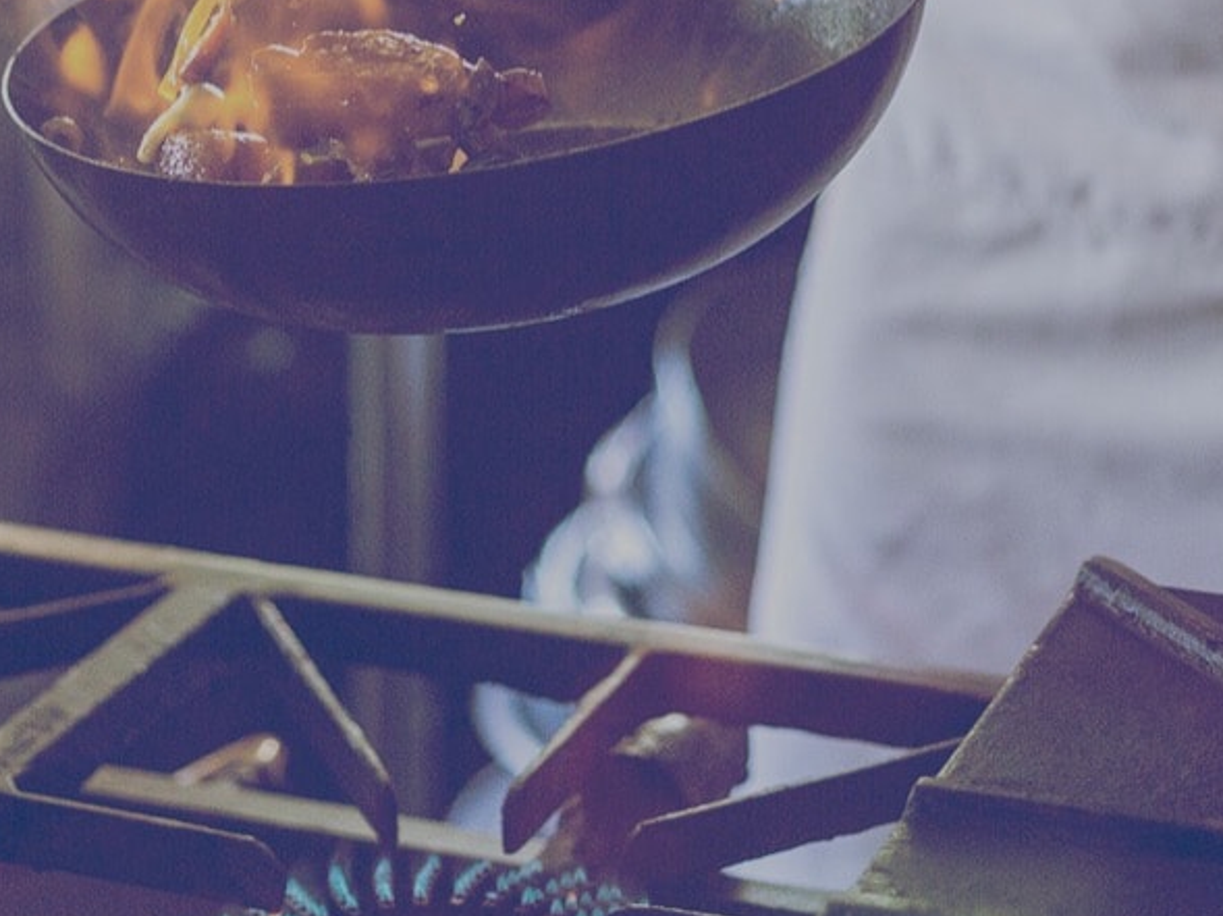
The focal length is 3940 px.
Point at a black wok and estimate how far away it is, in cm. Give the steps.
Pixel: (601, 183)
Edges: (90, 221), (918, 21)
Size in pixels = sqrt((918 - 90)^2 + (221 - 21)^2) = 852 px
Physical size ≈ 27.9 cm
Distance = focal length * physical size / size in pixels = 3940 * 27.9 / 852 = 129.0 cm
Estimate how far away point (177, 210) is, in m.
1.252
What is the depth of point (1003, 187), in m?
1.725
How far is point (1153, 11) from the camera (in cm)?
167.8
